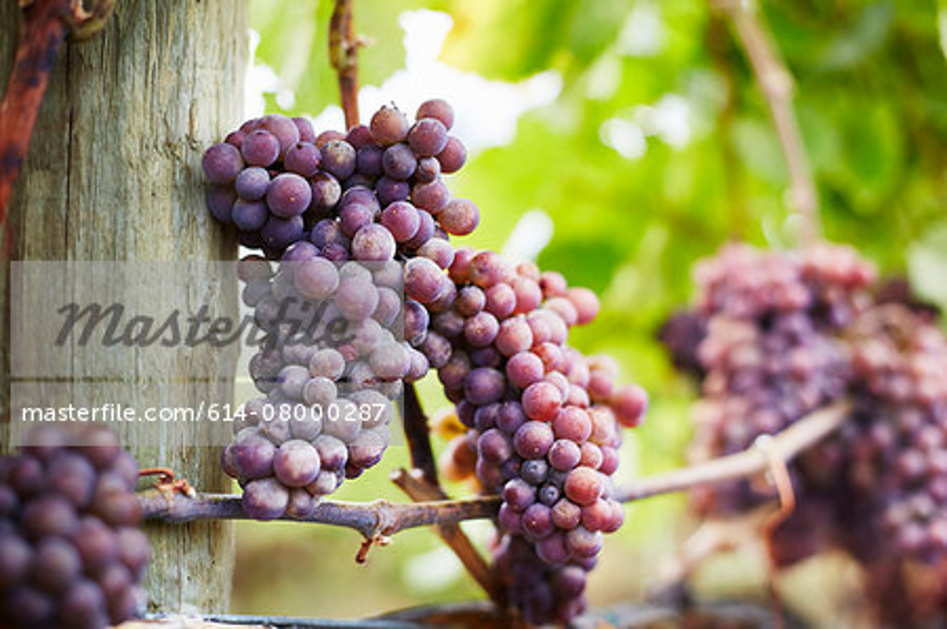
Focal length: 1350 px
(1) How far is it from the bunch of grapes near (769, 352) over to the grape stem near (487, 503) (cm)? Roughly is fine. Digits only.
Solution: 27
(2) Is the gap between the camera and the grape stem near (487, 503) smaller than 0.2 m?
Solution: No
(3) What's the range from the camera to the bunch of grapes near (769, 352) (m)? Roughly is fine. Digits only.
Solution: 0.70
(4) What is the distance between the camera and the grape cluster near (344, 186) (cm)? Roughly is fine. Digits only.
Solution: 45
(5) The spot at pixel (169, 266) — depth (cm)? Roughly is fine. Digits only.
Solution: 44
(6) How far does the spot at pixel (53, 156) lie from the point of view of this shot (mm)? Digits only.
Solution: 421
